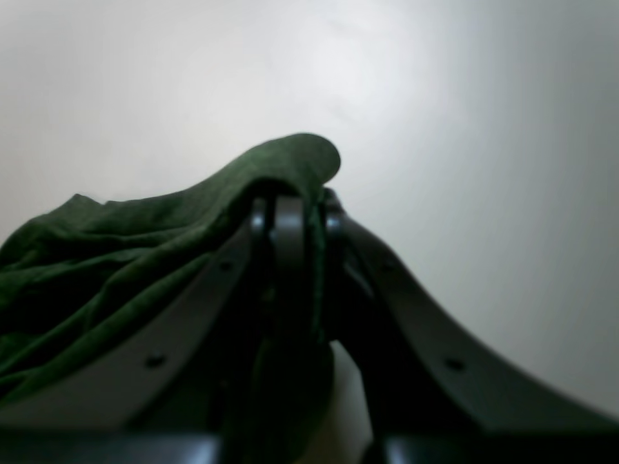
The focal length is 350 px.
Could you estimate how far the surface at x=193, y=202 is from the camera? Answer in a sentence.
The depth of the surface at x=193, y=202 is 15.0 cm.

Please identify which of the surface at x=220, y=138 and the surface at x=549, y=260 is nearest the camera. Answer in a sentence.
When the surface at x=220, y=138 and the surface at x=549, y=260 are compared by distance to the camera, the closer is the surface at x=549, y=260.

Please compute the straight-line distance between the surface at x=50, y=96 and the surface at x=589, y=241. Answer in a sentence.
The distance of the surface at x=50, y=96 from the surface at x=589, y=241 is about 29.0 cm.

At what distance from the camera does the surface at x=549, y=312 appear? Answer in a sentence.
The distance between the camera and the surface at x=549, y=312 comes out to 14.4 cm.

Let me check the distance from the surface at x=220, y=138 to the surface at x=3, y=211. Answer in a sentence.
The distance of the surface at x=220, y=138 from the surface at x=3, y=211 is about 12.6 cm.

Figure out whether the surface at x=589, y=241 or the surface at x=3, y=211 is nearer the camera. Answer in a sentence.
Between the surface at x=3, y=211 and the surface at x=589, y=241, the one that comes first in depth is the surface at x=589, y=241.

